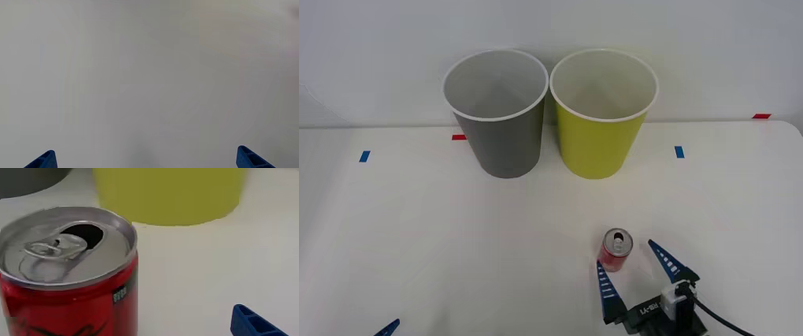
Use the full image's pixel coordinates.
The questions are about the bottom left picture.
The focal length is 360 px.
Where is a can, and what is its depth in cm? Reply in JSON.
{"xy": [69, 334], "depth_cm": 11.4}
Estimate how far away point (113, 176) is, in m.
0.337
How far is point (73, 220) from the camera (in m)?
0.141
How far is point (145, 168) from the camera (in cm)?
31.3
